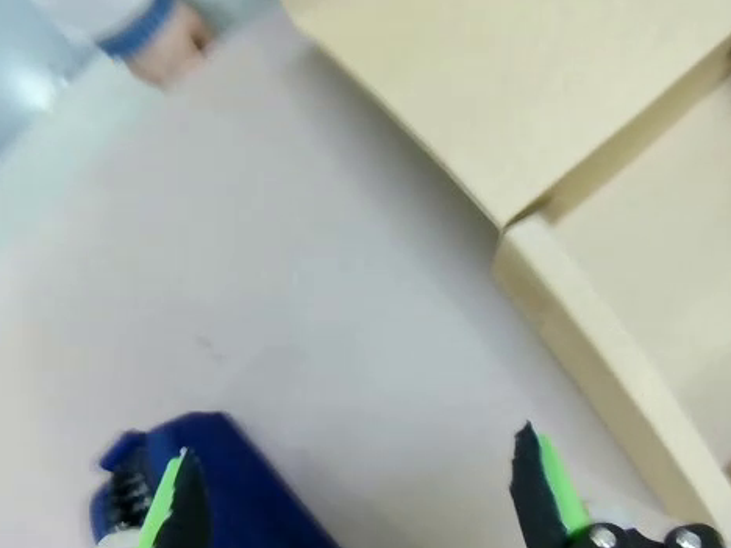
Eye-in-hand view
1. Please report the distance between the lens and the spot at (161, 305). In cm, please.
35.5
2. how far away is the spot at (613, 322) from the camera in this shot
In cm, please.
22.7
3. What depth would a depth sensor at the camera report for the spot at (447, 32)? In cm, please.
28.8
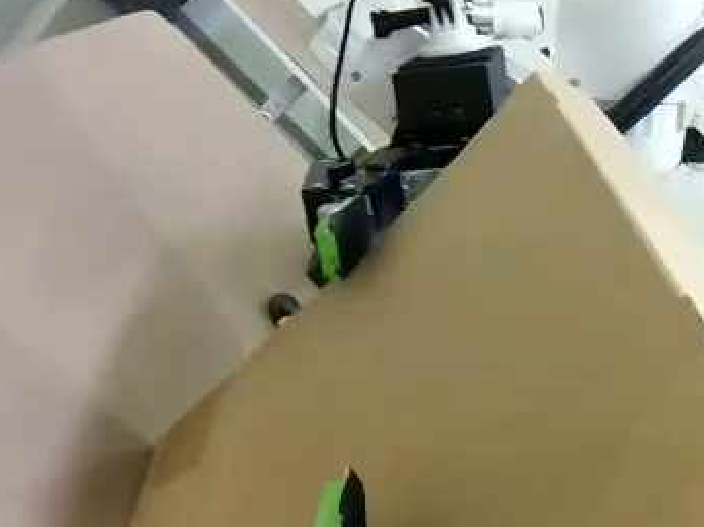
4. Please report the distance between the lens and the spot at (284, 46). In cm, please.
159.3
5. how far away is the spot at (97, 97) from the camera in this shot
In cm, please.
55.2
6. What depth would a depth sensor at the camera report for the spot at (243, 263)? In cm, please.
56.4
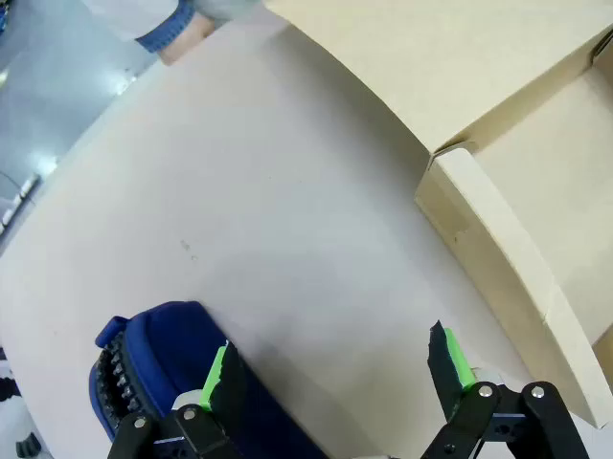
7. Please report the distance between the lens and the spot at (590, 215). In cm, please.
21.4
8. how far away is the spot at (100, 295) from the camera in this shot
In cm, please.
28.1
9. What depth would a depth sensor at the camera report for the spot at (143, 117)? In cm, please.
30.1
